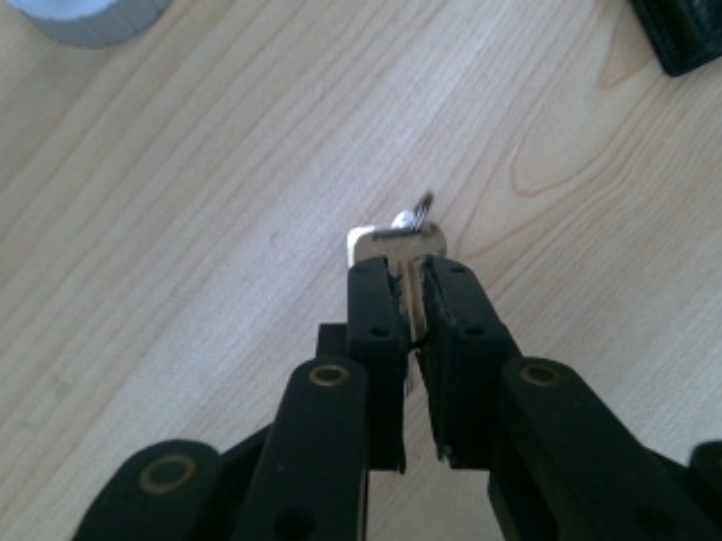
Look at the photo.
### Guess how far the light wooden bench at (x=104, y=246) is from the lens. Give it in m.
Approximately 0.156 meters

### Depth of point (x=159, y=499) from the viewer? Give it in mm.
Approximately 52 millimeters

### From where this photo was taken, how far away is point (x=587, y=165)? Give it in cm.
Approximately 14.9 centimeters

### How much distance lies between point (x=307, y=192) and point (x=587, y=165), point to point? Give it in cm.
Approximately 8.6 centimeters

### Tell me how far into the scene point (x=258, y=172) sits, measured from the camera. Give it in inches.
Approximately 6.1 inches

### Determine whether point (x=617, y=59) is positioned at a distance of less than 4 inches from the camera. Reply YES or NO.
NO

